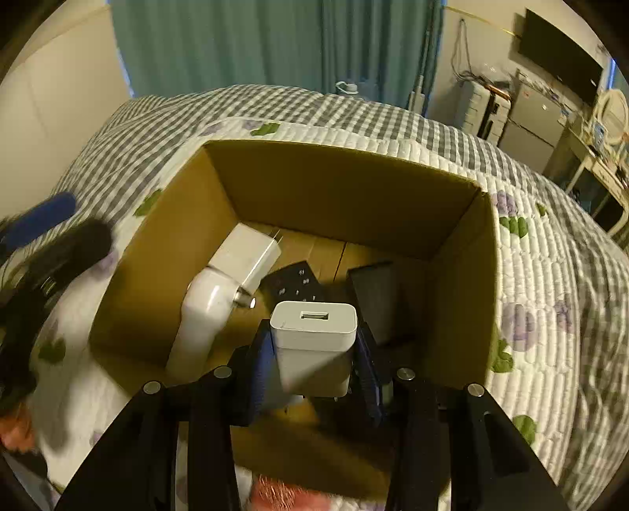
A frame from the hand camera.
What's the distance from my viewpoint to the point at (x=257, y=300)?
209 mm
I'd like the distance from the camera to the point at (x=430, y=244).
196 mm
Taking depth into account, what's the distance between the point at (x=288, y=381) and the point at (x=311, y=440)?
85 mm
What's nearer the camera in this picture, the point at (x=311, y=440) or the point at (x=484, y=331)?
the point at (x=484, y=331)
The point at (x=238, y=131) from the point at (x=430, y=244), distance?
308 mm
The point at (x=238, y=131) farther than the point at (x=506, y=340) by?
156 mm
